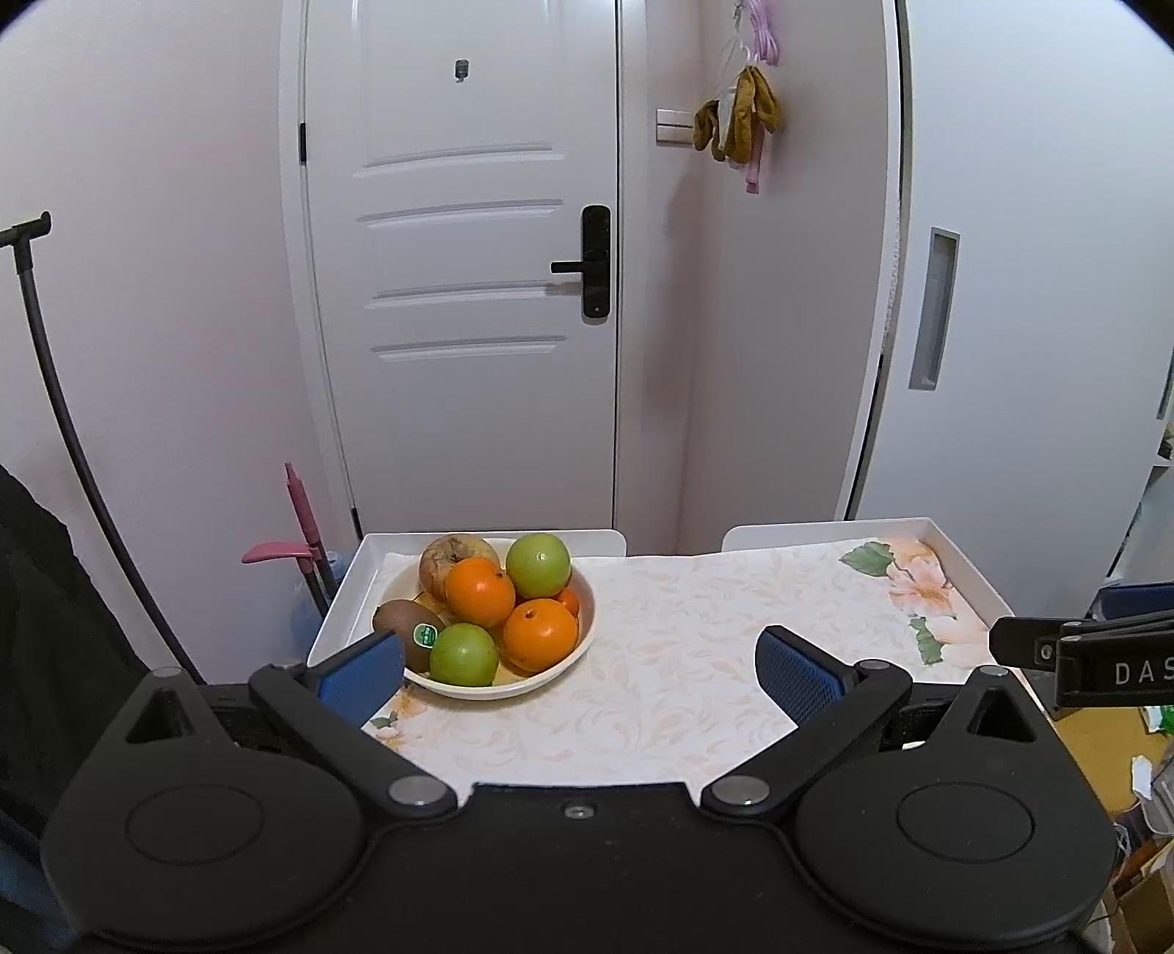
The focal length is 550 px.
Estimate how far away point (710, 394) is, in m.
1.22
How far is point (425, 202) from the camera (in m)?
1.12
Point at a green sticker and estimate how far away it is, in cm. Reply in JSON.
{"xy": [425, 634], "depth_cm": 40.5}
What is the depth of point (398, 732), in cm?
37.9
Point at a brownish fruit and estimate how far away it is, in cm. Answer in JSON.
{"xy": [430, 571], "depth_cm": 46.3}
